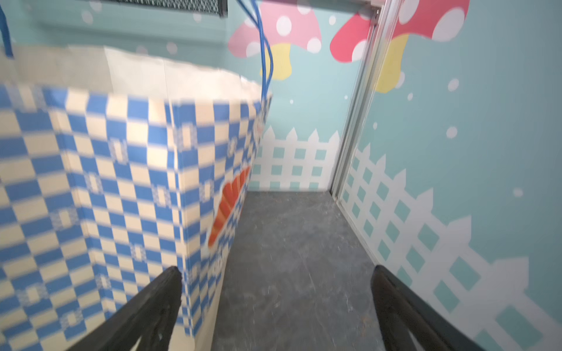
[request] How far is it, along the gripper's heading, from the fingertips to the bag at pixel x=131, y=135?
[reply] around 4.2 cm
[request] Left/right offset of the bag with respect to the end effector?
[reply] left 7.7 cm
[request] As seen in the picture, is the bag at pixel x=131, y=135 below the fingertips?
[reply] no
